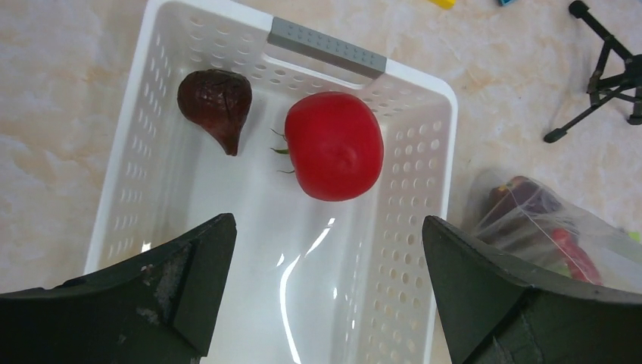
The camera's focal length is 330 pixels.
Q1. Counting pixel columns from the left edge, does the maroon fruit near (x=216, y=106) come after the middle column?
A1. No

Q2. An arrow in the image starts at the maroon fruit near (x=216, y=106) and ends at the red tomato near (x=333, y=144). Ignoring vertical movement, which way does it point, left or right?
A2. Right

